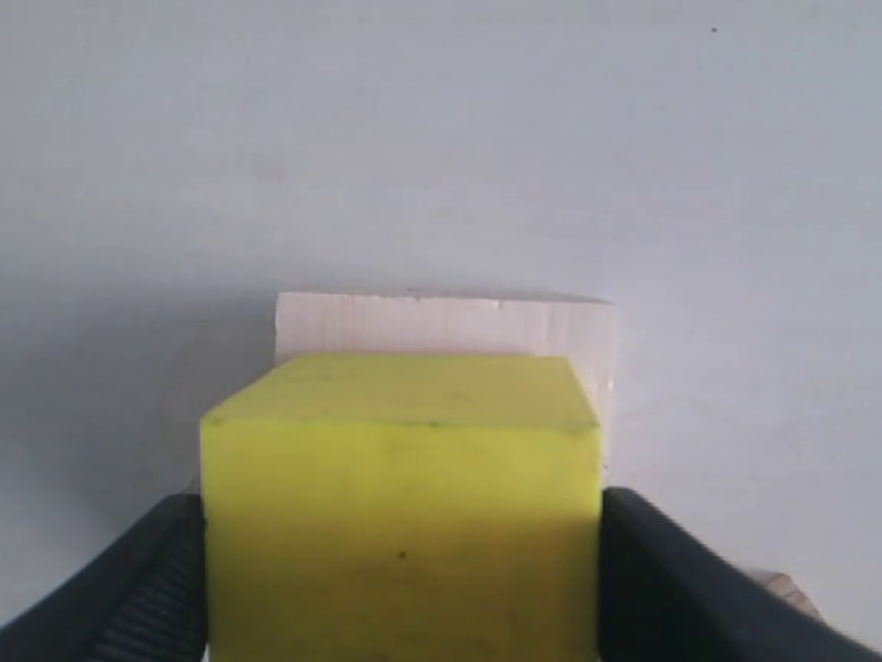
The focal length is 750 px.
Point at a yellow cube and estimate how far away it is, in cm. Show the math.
Pixel: (403, 501)
Endpoints: (207, 545), (596, 545)
Span in pixels = 596 − 207 = 389 px
Real span ≈ 5.3 cm
Distance from the camera = focal length × real span ÷ span in pixels = 750 × 5.3 ÷ 389 = 10.2 cm
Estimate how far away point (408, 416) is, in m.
0.11
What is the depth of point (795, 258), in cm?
23.4
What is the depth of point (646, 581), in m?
0.09
